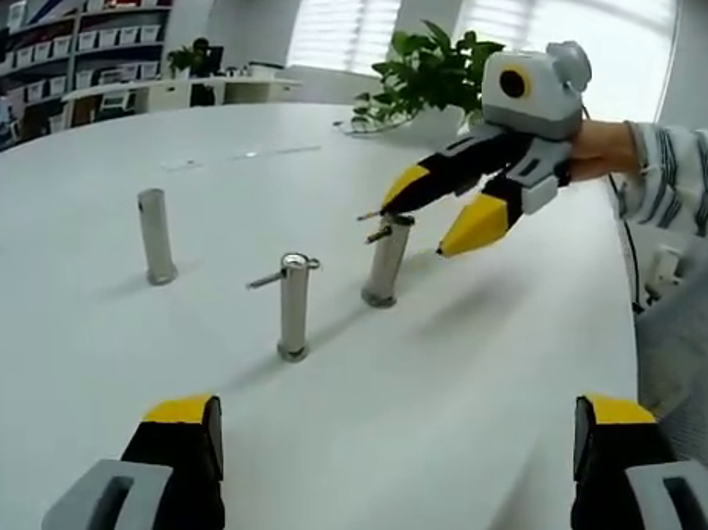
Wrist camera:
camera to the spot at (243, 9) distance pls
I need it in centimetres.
390.6
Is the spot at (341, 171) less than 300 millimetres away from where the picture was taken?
No.
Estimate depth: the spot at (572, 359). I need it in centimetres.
20.4
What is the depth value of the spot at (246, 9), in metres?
3.882
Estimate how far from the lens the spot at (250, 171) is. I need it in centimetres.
41.5
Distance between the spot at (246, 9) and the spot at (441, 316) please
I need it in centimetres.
589.9
